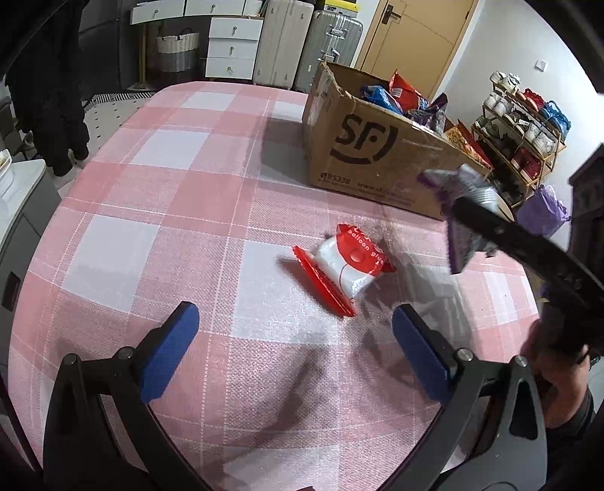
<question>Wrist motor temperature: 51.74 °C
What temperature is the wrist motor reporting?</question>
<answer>The wrist motor is reporting 51.74 °C.</answer>
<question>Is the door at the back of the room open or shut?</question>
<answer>Shut</answer>
<question>How far apart are the red-and-white packet located at <347, 272> and the point at <307, 227> in real space, point to point? Measure in cm. Digits only.</question>
<answer>7.1</answer>
<question>Measure the point at <165, 234> to the point at <165, 279>, straight line. Measure in cm. Digits only.</question>
<answer>4.4</answer>
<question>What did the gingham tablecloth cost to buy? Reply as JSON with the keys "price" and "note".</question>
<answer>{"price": null, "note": "The photo can't show what the tablecloth cost."}</answer>
<question>How far from the camera would you say the red-and-white packet located at <347, 272> is? Measure in cm. Digits only.</question>
<answer>18.0</answer>
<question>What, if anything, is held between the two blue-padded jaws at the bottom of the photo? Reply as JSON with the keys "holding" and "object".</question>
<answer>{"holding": false, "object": null}</answer>
